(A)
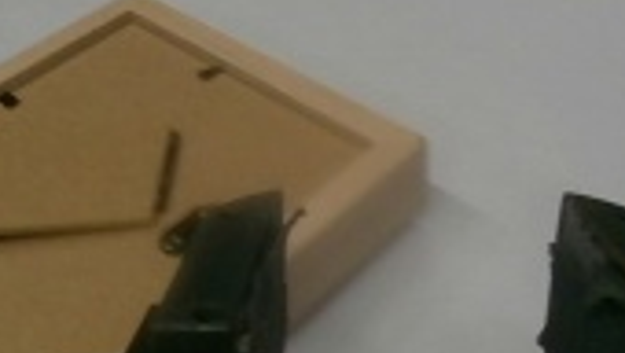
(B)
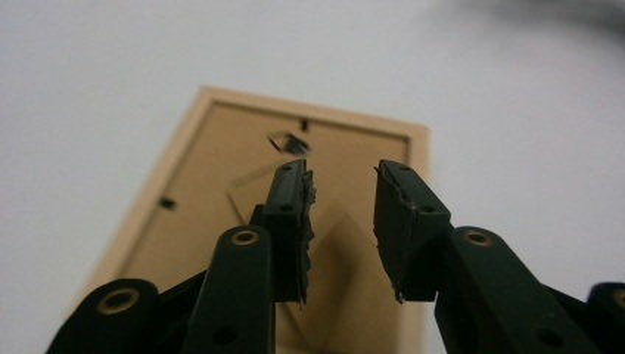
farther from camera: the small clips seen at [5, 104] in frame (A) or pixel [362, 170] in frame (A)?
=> small clips seen at [5, 104] in frame (A)
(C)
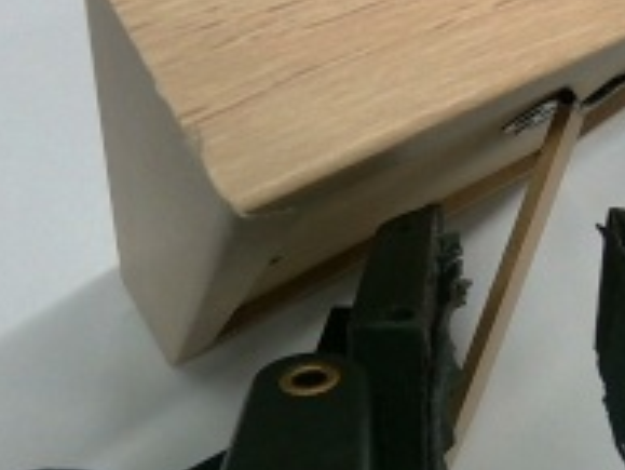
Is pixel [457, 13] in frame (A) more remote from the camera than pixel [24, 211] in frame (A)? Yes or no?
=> yes
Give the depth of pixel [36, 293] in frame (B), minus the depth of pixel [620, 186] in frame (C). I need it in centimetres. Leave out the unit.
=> -5.9
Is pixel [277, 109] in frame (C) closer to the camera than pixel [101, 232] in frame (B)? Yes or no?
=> yes
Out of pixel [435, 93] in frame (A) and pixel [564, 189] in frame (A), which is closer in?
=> pixel [564, 189] in frame (A)
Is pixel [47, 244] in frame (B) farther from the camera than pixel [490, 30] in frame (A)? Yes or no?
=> no
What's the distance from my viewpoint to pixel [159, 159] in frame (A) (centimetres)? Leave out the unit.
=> 20.5
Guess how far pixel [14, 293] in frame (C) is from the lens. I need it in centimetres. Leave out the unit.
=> 17.9
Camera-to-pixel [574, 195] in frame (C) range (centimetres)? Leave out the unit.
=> 19.6
